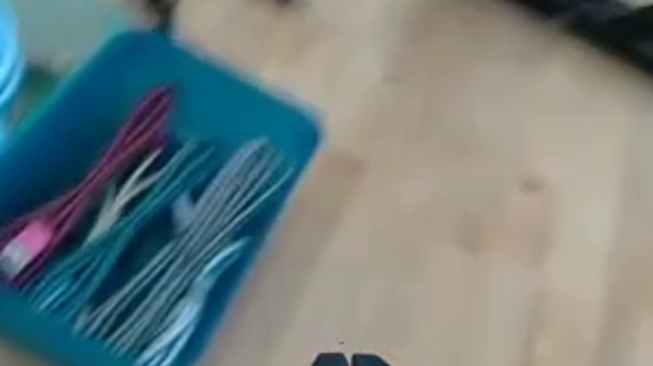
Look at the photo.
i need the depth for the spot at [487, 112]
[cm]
Roughly 57.1 centimeters.

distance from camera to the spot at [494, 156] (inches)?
Roughly 21.3 inches.

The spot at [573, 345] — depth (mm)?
Roughly 455 millimeters.

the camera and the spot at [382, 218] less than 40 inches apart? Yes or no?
Yes.

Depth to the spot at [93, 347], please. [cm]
Roughly 29.2 centimeters.

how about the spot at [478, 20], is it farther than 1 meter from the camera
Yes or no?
No.

